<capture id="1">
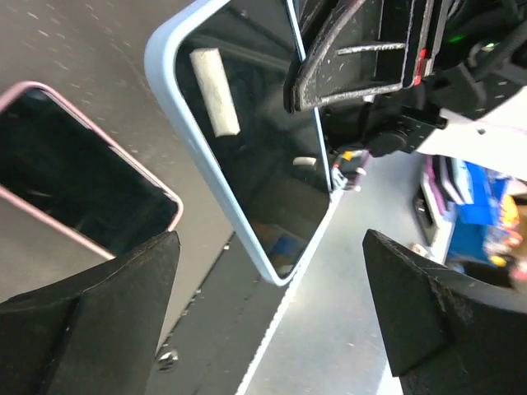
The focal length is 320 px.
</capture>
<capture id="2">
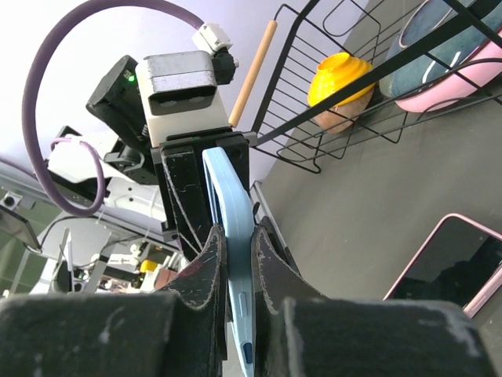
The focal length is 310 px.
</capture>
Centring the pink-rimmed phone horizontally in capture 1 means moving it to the right.
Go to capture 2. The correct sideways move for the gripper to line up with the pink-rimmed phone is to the right.
